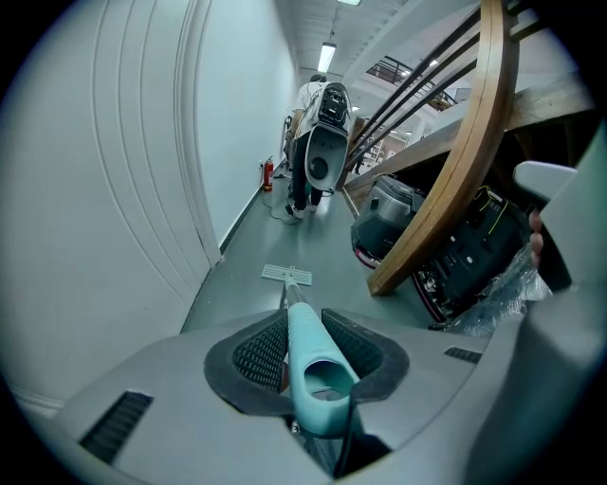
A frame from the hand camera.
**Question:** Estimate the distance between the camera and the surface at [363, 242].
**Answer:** 142.0 centimeters

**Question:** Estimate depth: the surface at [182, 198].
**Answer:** 60.3 centimeters

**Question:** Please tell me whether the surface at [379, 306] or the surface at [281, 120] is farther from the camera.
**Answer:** the surface at [281, 120]

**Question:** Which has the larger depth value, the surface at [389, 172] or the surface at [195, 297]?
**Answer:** the surface at [389, 172]

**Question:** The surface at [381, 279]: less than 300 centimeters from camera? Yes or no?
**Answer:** yes

